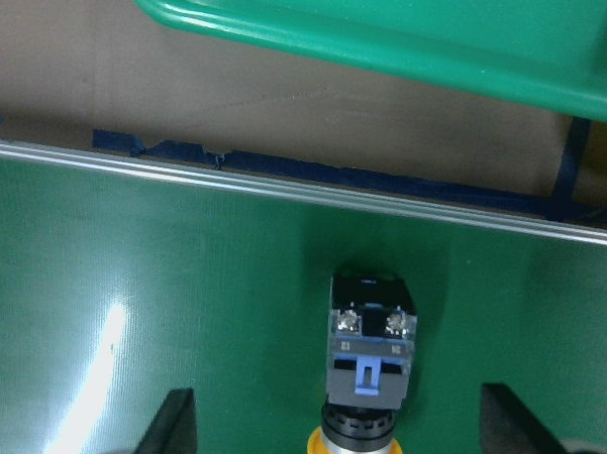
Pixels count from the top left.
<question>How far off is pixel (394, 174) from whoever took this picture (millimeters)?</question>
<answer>approx. 245 mm</answer>
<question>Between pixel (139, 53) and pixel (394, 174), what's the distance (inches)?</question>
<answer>approx. 6 in</answer>
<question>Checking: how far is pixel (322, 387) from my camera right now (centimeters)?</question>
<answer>approx. 21 cm</answer>
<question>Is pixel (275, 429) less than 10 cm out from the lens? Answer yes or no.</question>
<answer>no</answer>
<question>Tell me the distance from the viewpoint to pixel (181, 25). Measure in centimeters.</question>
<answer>approx. 21 cm</answer>
